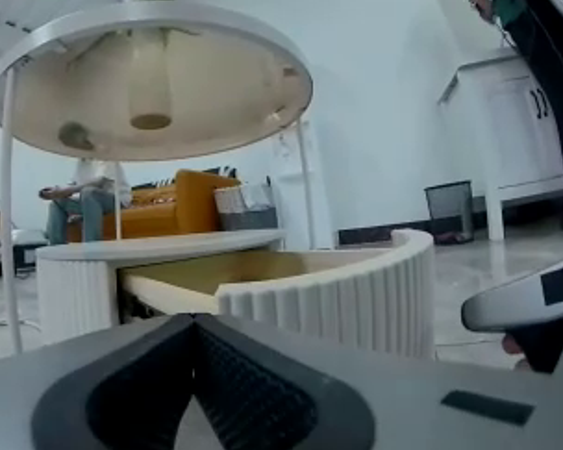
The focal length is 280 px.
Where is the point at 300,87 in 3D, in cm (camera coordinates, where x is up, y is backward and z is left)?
(21.2, -41.8, -3.9)

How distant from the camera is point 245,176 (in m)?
2.058

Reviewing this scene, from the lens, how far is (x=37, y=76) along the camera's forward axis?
0.225m

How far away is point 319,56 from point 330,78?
0.191 meters

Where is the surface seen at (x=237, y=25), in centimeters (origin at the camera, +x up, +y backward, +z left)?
(21.7, -25.7, 3.5)

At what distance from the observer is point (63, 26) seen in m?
0.180

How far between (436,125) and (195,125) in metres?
1.654

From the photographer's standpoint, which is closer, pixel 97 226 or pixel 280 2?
pixel 97 226

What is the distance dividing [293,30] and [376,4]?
627 mm

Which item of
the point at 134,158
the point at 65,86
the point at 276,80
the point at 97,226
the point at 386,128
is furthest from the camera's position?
the point at 386,128

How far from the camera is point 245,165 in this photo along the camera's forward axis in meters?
2.051

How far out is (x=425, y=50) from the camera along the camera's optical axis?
1.604 meters

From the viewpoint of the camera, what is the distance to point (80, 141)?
1.430ft

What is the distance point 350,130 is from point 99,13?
1.791 meters

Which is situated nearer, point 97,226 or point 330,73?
point 97,226

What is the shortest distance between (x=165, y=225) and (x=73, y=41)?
4.653ft

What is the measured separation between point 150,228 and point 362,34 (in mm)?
1914

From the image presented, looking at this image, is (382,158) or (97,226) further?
(382,158)

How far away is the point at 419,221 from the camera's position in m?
1.755

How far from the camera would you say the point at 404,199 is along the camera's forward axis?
1.765m

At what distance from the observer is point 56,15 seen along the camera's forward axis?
1933 millimetres

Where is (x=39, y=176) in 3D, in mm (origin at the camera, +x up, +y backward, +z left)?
(484, -2404, 2753)

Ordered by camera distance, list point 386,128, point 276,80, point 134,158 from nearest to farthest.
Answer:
point 276,80
point 134,158
point 386,128
